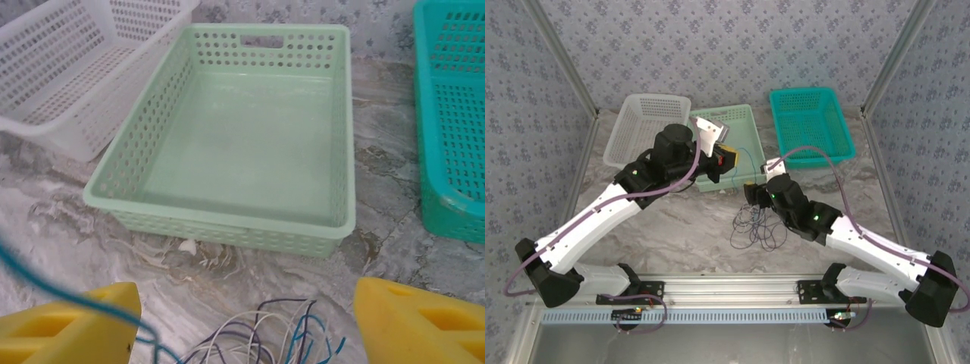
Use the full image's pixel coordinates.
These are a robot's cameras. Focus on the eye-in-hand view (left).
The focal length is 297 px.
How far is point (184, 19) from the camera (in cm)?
44.3
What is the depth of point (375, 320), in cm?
8.1
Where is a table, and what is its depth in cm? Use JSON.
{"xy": [68, 228], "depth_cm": 36.1}
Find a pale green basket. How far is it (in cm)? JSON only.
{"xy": [227, 223], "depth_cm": 25.3}
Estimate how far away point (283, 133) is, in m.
0.417
